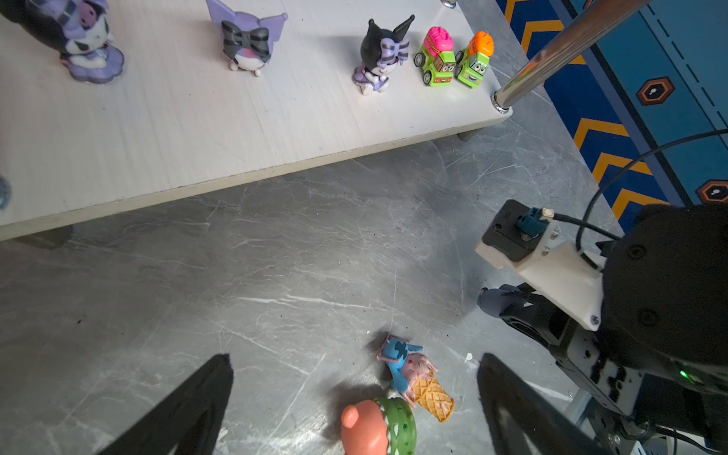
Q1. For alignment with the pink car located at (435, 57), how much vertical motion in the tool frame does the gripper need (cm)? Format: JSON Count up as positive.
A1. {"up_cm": 11.3}

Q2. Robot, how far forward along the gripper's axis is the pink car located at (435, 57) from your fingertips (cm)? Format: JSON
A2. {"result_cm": 25.4}

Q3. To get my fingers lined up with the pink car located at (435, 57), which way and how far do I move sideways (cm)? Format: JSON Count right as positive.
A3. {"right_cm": 9.0}

